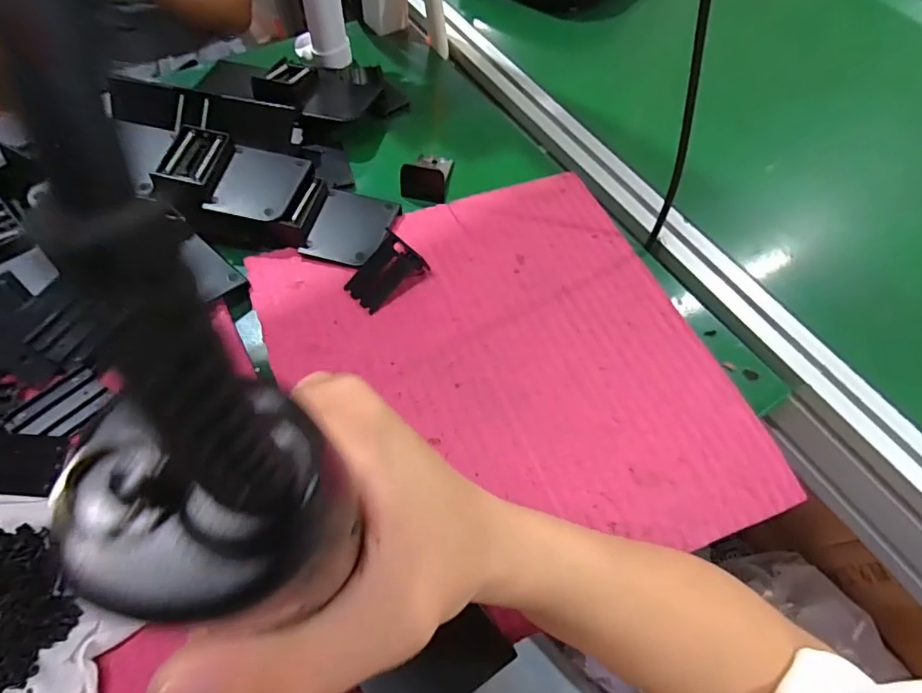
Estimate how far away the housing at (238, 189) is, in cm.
41.4
